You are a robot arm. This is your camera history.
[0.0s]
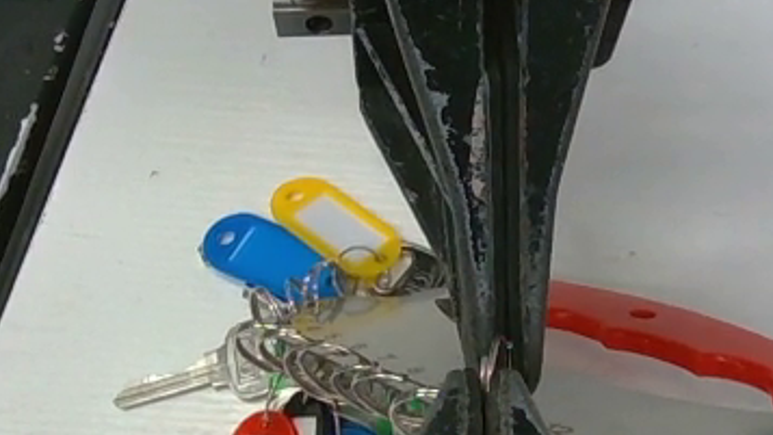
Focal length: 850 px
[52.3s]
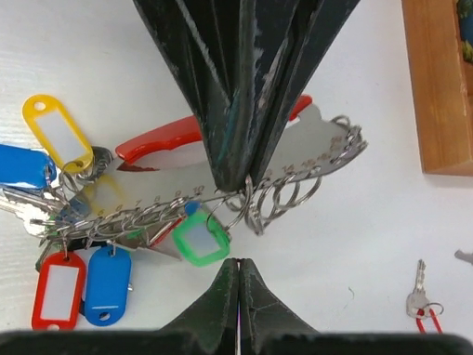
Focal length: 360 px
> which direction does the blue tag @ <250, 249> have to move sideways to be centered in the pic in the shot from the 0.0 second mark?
right
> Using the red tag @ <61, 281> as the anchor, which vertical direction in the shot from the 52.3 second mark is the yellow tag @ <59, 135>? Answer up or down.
up
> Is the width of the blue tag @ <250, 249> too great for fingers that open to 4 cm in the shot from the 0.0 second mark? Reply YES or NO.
NO
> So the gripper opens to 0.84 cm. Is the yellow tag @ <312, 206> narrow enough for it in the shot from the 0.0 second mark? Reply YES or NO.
NO
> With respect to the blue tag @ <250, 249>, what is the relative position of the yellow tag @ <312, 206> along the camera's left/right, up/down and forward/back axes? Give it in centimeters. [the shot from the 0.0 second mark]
right 1.7, up 1.4 and forward 1.2
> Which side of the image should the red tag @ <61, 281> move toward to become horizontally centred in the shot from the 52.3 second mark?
right
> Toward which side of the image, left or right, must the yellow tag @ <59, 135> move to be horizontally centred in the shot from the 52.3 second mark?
right
